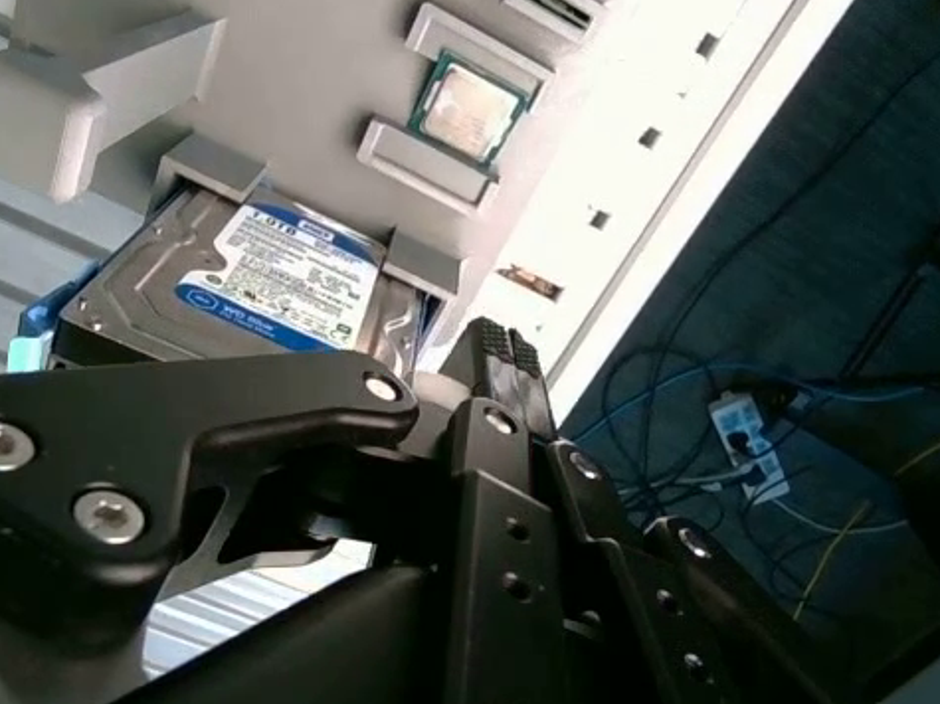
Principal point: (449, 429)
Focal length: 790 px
Estimate where the blue strip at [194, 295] is relative to the camera in 3D, returning x, y, z in inches with axes x right, y down, z forward.
(-3.2, -1.7, 9.7)
Give three numbers, x, y, z, in inches: the position of the processor chip relative to the camera, with axes x right, y down, z forward.
(0.3, -5.0, 12.3)
